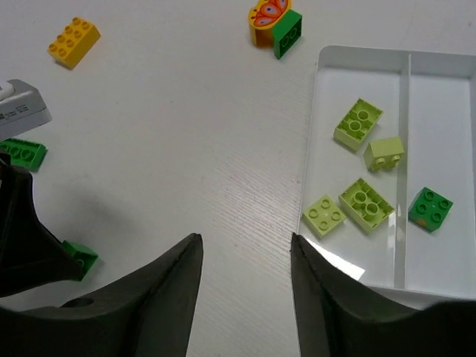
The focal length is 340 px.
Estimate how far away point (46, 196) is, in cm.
39.5
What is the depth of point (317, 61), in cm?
39.3
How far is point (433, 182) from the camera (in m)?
0.363
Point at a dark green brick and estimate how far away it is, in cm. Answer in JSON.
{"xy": [288, 29], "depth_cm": 40.3}
